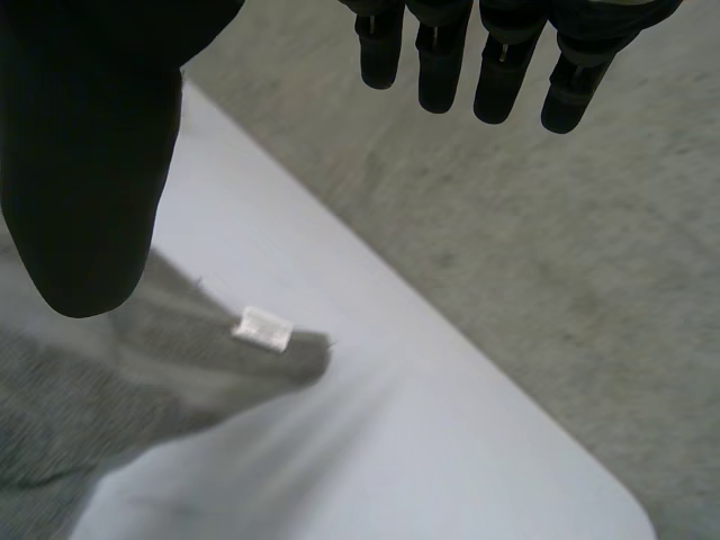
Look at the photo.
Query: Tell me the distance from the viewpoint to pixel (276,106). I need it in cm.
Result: Somewhere near 76.9 centimetres.
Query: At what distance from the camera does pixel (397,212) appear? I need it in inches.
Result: I'd estimate 27.6 inches.
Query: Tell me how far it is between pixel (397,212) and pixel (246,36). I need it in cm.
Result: 41.3 centimetres or so.
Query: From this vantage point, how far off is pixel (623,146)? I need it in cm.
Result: It's 55.1 centimetres away.
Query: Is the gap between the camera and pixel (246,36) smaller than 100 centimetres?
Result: Yes
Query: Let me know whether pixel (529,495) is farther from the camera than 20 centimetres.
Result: Yes
